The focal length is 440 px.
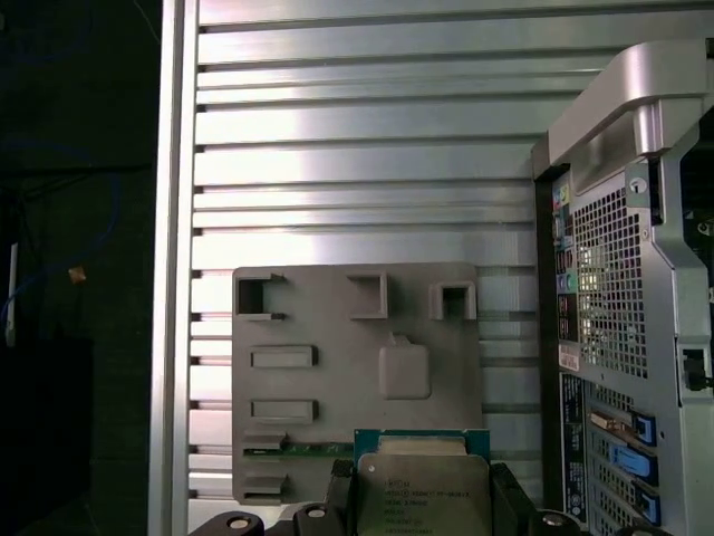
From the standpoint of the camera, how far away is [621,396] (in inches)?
10.63

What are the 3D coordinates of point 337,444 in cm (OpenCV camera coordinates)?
(-1.7, 14.7, 37.8)

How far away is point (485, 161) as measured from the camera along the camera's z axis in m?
0.40

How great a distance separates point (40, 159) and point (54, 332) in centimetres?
52.0

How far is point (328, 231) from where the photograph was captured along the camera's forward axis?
1.320 feet

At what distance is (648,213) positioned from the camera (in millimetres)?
235

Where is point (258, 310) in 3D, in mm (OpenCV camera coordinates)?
(-87, 33, 388)

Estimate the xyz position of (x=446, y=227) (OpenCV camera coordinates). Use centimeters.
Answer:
(8.0, -4.1, 39.4)

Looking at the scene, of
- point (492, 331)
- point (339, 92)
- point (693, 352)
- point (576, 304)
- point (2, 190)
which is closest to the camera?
point (693, 352)

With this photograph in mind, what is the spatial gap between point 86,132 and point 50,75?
8.80 inches

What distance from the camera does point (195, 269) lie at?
411mm

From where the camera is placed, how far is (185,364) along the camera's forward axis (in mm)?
403

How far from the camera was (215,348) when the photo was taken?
403 millimetres

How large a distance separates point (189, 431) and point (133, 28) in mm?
1382

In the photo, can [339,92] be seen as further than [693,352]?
Yes

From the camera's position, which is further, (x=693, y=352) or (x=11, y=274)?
(x=11, y=274)

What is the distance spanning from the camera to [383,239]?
0.40 metres

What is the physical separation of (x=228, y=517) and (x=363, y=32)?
0.42 m

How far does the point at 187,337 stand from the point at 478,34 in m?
0.39

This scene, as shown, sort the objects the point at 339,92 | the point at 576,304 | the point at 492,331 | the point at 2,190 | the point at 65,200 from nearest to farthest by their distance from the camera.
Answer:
the point at 576,304 < the point at 492,331 < the point at 339,92 < the point at 2,190 < the point at 65,200

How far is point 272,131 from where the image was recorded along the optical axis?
1.356 feet

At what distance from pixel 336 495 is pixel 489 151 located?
349mm

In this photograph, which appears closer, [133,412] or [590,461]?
[590,461]
